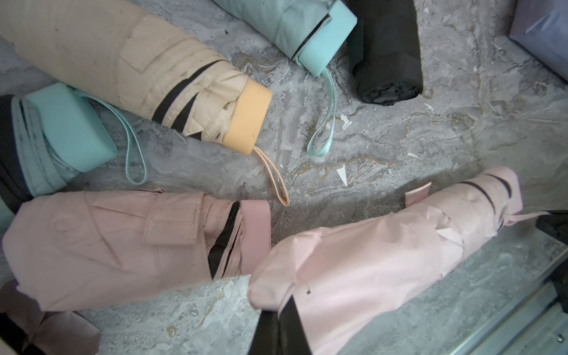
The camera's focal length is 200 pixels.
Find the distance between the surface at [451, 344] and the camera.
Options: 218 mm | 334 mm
218 mm
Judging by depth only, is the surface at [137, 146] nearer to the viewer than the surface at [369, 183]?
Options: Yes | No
Yes
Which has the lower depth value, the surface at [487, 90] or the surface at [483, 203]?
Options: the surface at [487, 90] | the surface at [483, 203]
the surface at [483, 203]
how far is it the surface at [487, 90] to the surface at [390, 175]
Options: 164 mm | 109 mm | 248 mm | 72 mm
164 mm
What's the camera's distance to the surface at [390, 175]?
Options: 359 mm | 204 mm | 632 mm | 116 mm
204 mm
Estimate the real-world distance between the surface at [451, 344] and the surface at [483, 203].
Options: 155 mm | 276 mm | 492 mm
155 mm
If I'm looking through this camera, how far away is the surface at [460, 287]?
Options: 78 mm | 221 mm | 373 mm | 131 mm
221 mm
